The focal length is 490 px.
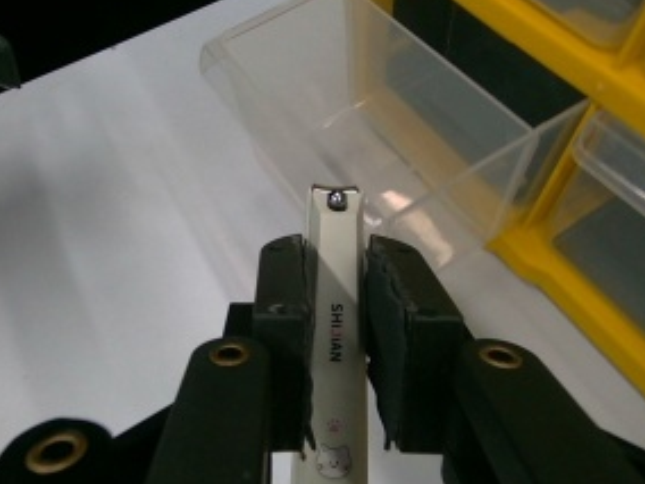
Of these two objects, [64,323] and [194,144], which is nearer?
[64,323]

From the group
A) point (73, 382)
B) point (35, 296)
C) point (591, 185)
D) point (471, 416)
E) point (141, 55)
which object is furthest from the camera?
point (141, 55)

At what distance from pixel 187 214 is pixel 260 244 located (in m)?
0.049

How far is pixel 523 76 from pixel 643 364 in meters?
0.127

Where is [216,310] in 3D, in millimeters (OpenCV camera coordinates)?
(-55, 35, 251)

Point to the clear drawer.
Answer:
(373, 107)

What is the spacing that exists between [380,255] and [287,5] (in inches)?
6.53

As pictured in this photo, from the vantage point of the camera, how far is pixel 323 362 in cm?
8.6

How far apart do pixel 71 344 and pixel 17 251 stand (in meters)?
0.075

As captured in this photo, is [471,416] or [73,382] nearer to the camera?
[471,416]

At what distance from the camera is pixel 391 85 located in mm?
240

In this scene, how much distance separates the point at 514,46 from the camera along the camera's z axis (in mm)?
202

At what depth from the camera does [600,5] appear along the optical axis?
0.513 ft

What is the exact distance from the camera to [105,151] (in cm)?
31.0

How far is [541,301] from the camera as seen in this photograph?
246 mm

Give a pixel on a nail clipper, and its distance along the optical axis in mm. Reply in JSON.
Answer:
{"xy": [334, 341], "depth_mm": 88}

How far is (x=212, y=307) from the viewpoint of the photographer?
0.827 feet

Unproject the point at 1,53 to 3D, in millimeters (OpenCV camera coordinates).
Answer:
(-143, -84, 207)

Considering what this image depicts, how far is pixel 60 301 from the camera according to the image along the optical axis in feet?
0.845
